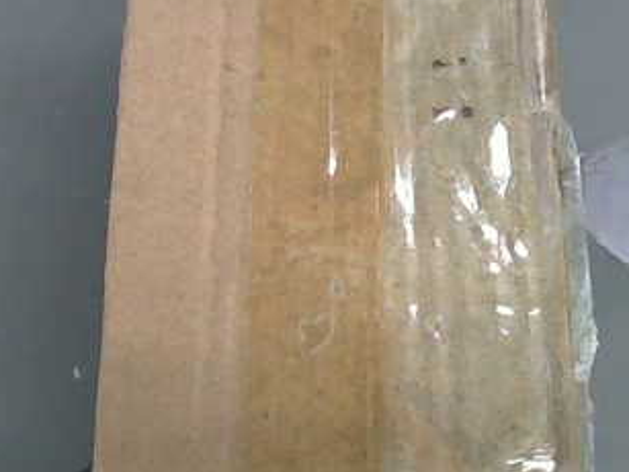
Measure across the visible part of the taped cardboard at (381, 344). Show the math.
Real span: about 6.1 cm
Edge pixels: (104, 343), (591, 346)
Span in pixels = sqrt((591 - 104)^2 + (346 - 343)^2) = 487 px
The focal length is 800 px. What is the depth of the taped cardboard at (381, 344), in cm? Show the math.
Distance from the camera = focal length * real span / span in pixels = 800 * 6.1 / 487 = 10.0 cm
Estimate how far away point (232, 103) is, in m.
0.106
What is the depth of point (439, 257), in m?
0.101
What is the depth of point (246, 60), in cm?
10.8
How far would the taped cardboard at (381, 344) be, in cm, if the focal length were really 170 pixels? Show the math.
Distance from the camera = focal length * real span / span in pixels = 170 * 6.1 / 487 = 2.1 cm
